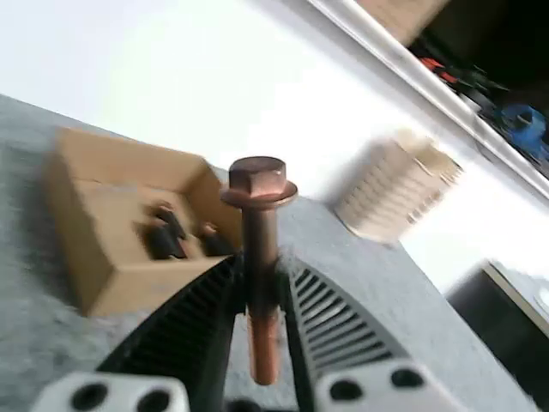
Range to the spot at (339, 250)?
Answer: Roughly 23.6 inches
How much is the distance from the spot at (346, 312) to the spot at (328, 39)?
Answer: Roughly 17.7 inches
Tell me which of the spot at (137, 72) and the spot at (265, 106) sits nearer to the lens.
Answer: The spot at (137, 72)
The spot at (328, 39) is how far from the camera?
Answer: Roughly 18.9 inches
